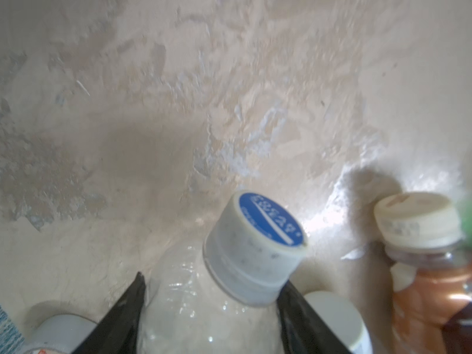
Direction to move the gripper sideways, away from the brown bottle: left.
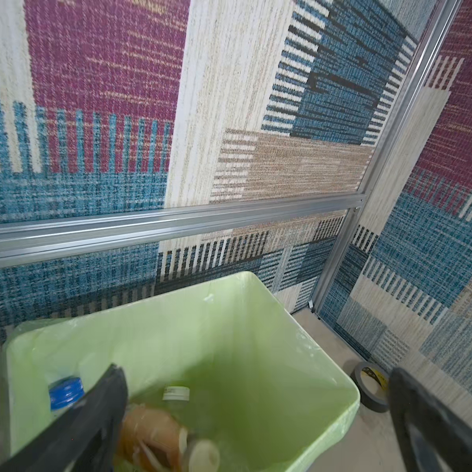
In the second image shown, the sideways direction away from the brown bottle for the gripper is right.
